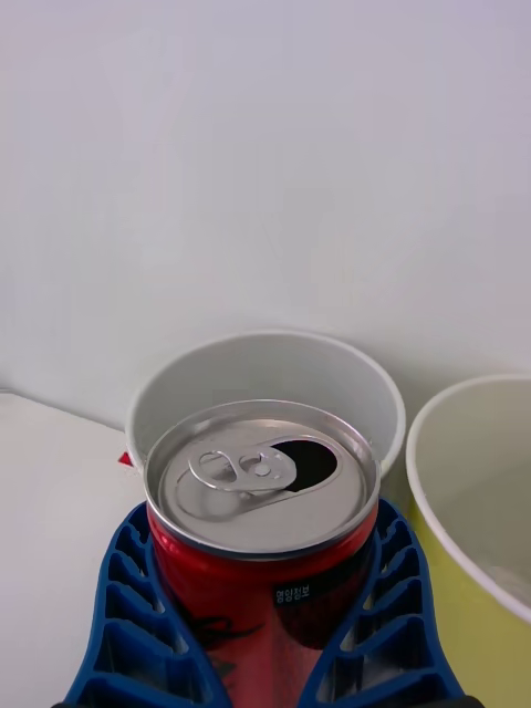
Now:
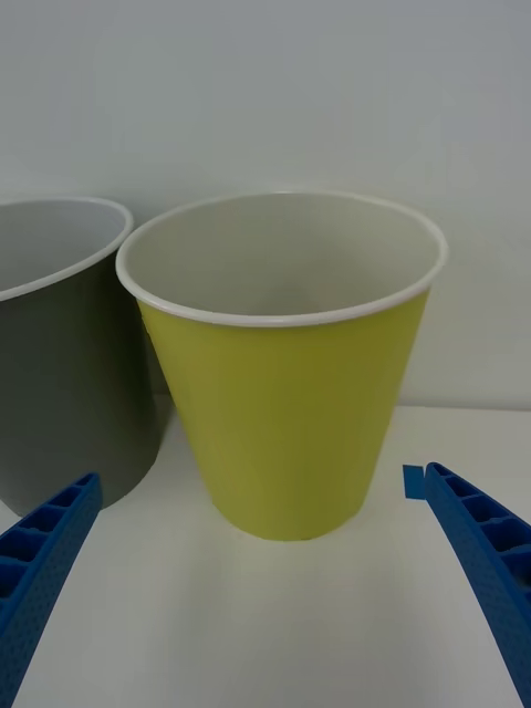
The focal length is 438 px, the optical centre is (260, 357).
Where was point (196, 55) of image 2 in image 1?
[504, 238]
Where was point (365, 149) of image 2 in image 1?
out of view
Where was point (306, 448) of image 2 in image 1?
out of view
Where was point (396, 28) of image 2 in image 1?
out of view
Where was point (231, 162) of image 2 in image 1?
[506, 334]
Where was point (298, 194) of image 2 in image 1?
out of view
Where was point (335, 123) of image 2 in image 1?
out of view
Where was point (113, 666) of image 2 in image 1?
out of view
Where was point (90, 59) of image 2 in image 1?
[384, 223]
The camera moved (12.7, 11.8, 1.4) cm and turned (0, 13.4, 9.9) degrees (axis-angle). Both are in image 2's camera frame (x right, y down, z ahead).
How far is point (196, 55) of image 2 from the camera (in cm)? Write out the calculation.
In image 1: (504, 238)
Lens distortion: small
With the camera's turn undone = (504, 238) rotated by (0, -13.4, -9.9) degrees = (363, 220)
Shift in x = 363 - 196 = 167 px
Pixels from centre = 363 - 260 = 103 px
Depth = (focal length · move right - pixels from centre · move ahead) / shift = (438 · 12.7 - 103 · 1.4) / 167 = (5562.6 - 144.2) / 167 = 5418.4 / 167 = 32.4 cm
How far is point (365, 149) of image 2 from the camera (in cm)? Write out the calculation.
In image 1: out of view, so can't triangulate
Depth by eye ≈ 33.9 cm
